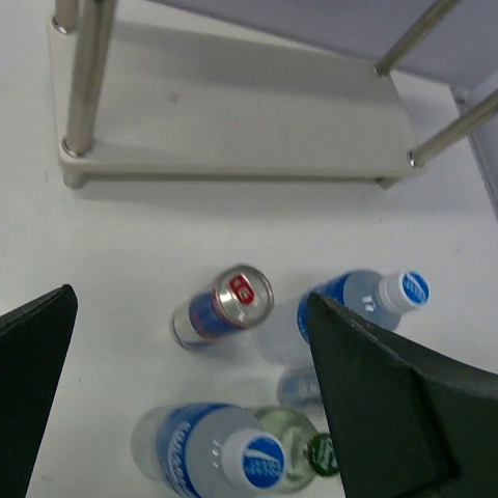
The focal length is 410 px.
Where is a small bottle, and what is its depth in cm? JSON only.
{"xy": [379, 298], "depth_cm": 30.4}
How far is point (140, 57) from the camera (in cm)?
46.6
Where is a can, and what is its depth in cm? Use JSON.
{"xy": [239, 300], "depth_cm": 32.2}
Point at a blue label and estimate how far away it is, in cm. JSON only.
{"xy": [264, 459], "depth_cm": 21.1}
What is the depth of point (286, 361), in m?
0.45
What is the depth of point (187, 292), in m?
0.45
